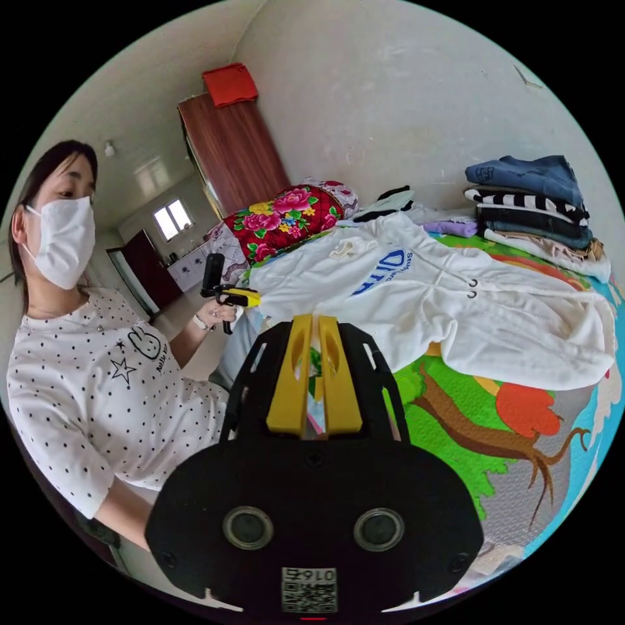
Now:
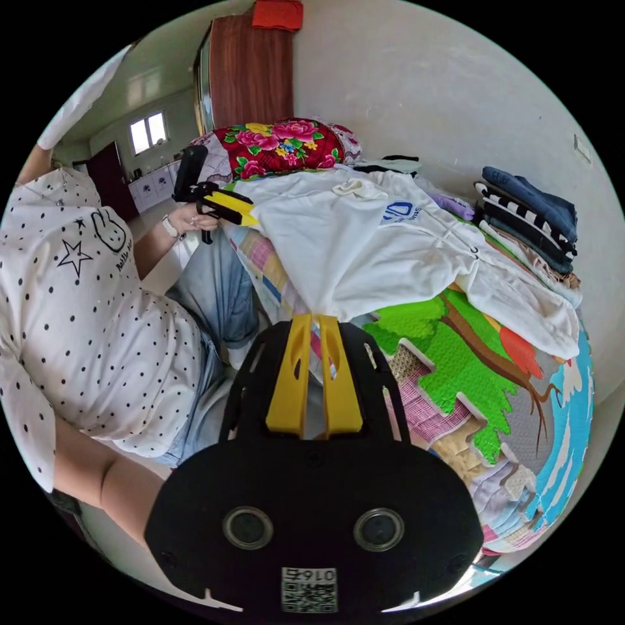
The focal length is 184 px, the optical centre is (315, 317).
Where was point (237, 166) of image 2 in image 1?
[249, 252]
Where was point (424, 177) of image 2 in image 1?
[421, 203]
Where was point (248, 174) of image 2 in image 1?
[261, 257]
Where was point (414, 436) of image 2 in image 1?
hidden
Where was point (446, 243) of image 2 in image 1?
[438, 289]
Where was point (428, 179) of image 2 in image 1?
[425, 204]
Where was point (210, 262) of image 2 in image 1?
[242, 345]
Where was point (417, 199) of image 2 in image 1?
[410, 240]
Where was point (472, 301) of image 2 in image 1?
[453, 368]
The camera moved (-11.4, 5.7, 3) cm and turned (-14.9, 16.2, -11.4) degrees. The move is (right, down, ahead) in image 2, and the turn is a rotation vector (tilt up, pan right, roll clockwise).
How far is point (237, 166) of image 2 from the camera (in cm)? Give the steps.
Same point in image 1: (249, 252)
Lens distortion: too large to triangulate
Depth by eye: about 61.9 cm
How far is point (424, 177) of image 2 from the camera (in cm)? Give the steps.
Same point in image 1: (421, 203)
Lens distortion: too large to triangulate
Depth by eye: about 73.5 cm
